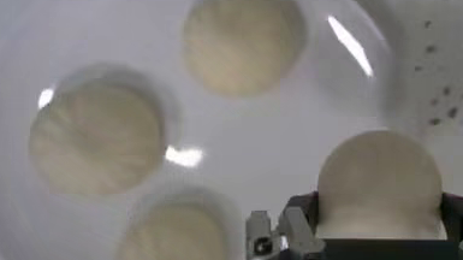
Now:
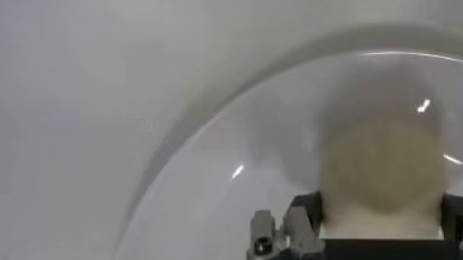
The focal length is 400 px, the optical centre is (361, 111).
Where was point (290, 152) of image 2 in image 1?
[180, 3]
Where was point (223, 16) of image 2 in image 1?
out of view
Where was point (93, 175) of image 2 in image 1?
out of view
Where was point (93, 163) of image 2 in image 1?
out of view
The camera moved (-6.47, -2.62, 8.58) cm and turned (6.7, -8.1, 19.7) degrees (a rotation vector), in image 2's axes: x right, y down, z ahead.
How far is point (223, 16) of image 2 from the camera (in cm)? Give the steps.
Same point in image 1: out of view, so can't triangulate
Depth ~ 25.2 cm
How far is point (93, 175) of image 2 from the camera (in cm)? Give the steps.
Same point in image 1: out of view, so can't triangulate
Depth ~ 23.9 cm
